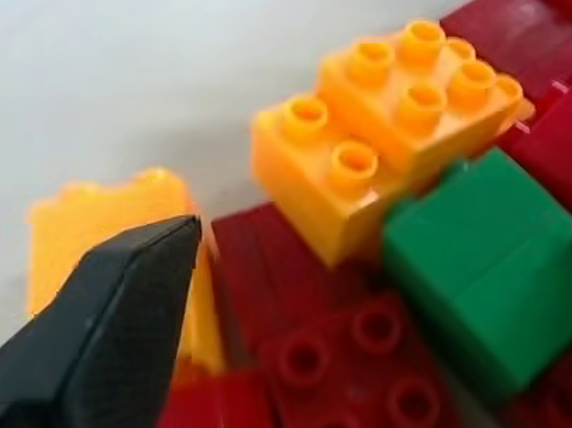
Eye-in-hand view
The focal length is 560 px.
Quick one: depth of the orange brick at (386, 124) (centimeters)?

~11.1 cm.

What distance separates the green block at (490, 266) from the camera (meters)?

~0.101 m.

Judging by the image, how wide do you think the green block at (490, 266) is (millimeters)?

~34 mm.

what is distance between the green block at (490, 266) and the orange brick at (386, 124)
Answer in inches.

~1.3 in.

